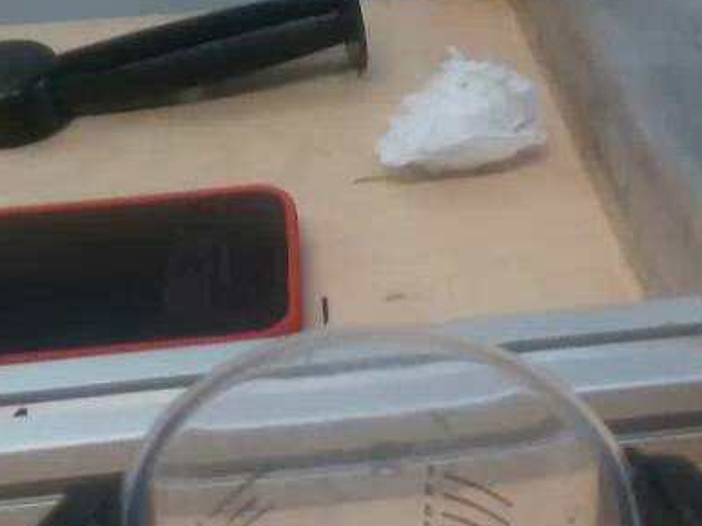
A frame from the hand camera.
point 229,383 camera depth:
12.3 cm
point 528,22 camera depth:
43.3 cm
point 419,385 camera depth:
13.0 cm
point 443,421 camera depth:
13.0 cm
